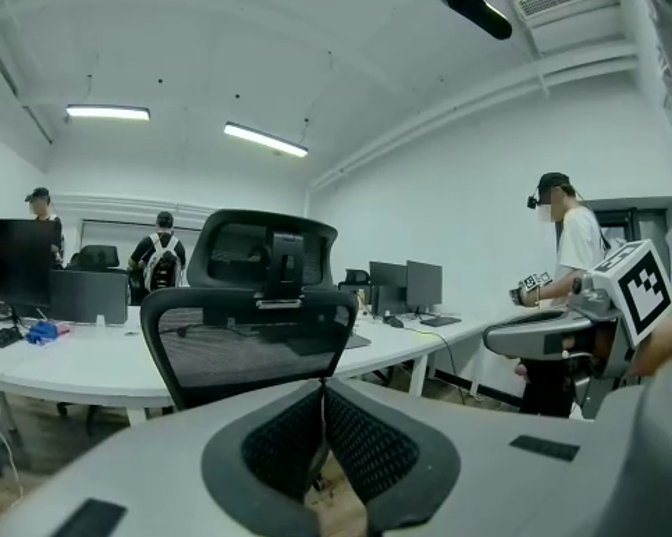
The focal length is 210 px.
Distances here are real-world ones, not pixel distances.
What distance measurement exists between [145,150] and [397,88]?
3.963 metres

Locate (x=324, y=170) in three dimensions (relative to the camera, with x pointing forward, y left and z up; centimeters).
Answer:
(423.2, 21.8, 208.7)

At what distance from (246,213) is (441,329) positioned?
1.378 m

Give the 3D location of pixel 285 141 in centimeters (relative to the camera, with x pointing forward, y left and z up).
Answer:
(263.3, 67.5, 178.7)

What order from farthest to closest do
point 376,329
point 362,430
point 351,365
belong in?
point 376,329 → point 351,365 → point 362,430

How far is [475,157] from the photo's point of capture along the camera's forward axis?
195.7cm

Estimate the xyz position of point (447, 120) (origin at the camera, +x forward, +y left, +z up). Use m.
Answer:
(1.985, -1.281, 1.684)

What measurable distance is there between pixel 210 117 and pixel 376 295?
352.3 centimetres

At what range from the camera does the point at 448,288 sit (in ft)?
7.013

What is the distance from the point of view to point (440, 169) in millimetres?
2300

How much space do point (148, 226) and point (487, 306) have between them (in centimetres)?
507.9

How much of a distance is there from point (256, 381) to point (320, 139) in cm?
386.6

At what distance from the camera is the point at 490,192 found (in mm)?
1838

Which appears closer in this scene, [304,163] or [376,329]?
[376,329]

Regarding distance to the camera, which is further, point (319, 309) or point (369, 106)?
point (369, 106)

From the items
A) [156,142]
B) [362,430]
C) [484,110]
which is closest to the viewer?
[362,430]

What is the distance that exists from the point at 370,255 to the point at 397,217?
67.0cm

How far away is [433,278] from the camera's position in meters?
1.848

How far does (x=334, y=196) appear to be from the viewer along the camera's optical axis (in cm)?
395.5

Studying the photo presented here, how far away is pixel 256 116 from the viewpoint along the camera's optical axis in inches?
106.92

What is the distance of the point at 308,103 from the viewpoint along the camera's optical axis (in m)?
2.553

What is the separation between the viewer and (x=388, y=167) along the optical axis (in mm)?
2947

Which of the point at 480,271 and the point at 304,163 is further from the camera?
the point at 304,163
